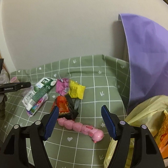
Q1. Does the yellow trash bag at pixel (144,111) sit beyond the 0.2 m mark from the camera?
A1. nope

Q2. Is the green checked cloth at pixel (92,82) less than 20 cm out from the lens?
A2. nope

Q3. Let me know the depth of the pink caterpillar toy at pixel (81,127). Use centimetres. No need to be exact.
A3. 19 cm

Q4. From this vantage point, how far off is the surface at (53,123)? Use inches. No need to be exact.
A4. 3 in

